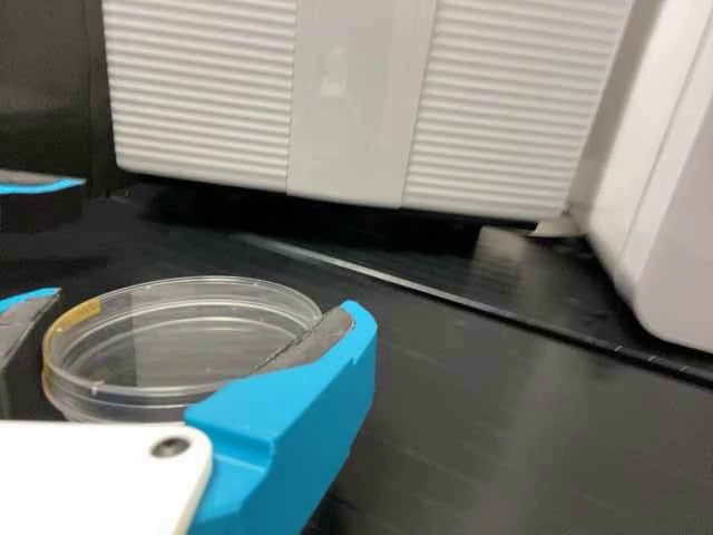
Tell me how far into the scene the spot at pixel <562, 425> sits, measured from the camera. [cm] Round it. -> 23
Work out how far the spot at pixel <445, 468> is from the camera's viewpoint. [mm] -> 200
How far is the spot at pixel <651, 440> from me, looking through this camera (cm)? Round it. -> 23
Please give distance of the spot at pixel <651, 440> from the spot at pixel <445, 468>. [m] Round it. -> 0.11
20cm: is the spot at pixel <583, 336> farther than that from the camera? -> Yes.
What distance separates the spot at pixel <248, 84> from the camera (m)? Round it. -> 0.33
